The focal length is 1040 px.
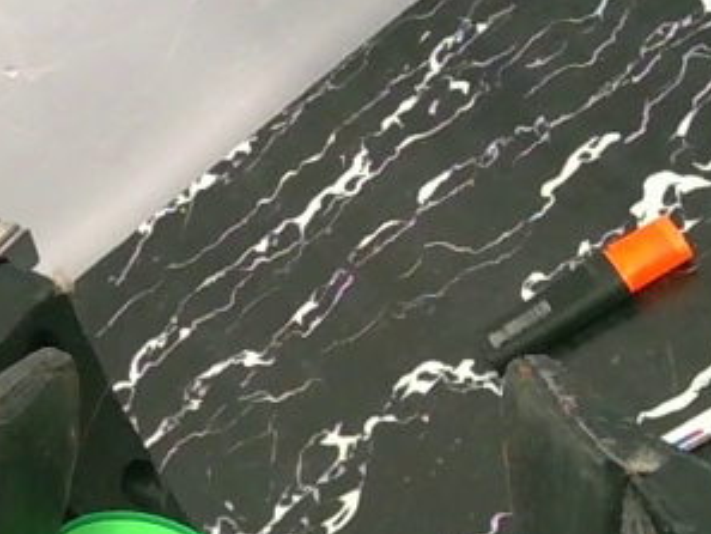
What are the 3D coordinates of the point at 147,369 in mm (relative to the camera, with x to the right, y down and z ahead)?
(-120, 59, 600)

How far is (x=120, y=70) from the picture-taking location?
656 millimetres

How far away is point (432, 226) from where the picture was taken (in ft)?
1.869

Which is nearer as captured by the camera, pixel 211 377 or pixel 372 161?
pixel 211 377

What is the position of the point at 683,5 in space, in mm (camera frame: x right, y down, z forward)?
(185, -148, 587)

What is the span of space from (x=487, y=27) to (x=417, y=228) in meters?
0.156

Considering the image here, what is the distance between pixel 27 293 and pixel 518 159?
436mm

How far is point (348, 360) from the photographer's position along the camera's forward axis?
0.540 metres

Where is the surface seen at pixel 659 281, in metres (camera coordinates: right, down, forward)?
(0.142, 0.007, 0.486)

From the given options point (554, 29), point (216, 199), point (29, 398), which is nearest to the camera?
point (29, 398)

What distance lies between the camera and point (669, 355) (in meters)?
0.462

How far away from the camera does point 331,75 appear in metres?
0.688

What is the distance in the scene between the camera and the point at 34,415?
0.128 metres

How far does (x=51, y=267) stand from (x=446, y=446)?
1.095 ft

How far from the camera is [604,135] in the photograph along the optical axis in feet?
1.820

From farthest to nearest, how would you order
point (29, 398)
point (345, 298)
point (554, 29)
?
point (554, 29) → point (345, 298) → point (29, 398)

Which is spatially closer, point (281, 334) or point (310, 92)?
point (281, 334)

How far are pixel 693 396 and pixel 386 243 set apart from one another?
0.195m

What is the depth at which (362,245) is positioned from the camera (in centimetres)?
58.4

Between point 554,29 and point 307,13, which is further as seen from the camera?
point 307,13

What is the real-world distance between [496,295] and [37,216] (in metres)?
0.324

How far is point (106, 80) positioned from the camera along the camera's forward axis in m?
0.655

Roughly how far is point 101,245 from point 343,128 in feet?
0.593
